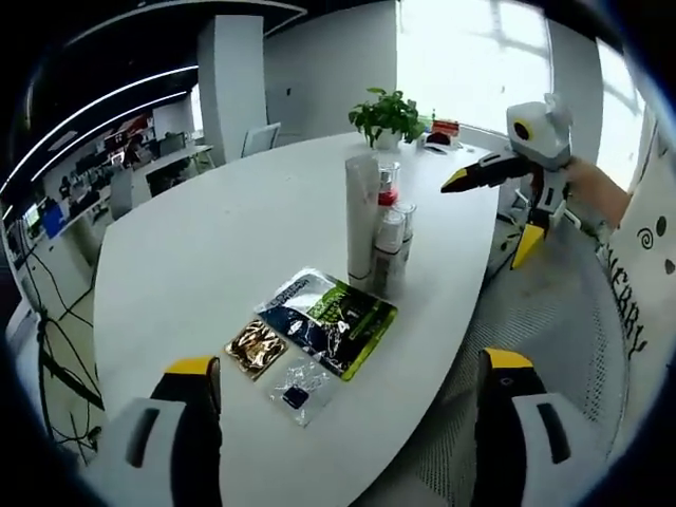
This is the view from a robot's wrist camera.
Operator: What's the depth of the point at (452,237) in this frame? [cm] Return JSON.
Robot: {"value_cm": 41.8}
Operator: Judging by depth only, is the point at (371,96) nearer to the viewer than the point at (255,200)? Return JSON.
Robot: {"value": false}
Operator: Which one's nearer, the point at (157,177) or the point at (448,415)? Return JSON.
Robot: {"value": "point at (448,415)"}
Operator: What's the straight distance from the point at (448,415) over to the point at (270,282)? [cm] Return JSON.
Robot: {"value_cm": 30.0}
Operator: Find the depth of the point at (496,175). [cm] Return JSON.
Robot: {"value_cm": 23.0}
Operator: From this vantage point, how far off is the point at (270,282)? [cm] Return JSON.
Robot: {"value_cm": 32.9}
